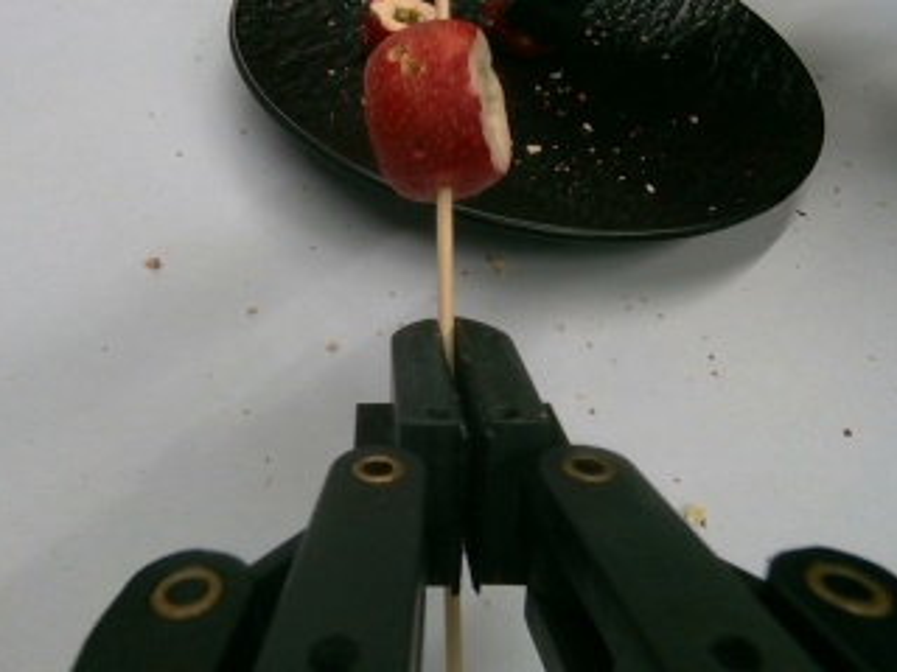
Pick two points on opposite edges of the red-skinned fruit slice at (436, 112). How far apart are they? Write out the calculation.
Physical size ≈ 2.1 cm
Edge pixels: (367, 130), (503, 96)
Size in pixels = √((503 - 367)² + (130 - 96)²) = 140 px
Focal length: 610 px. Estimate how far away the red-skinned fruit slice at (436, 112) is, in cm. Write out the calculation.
Distance = focal length · physical size / size in pixels = 610 · 2.1 / 140 = 9.2 cm
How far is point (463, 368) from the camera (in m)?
0.089
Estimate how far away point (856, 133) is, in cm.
24.1
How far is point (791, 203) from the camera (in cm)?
21.1
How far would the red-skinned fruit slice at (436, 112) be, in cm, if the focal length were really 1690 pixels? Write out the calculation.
Distance = focal length · physical size / size in pixels = 1690 · 2.1 / 140 = 25.4 cm
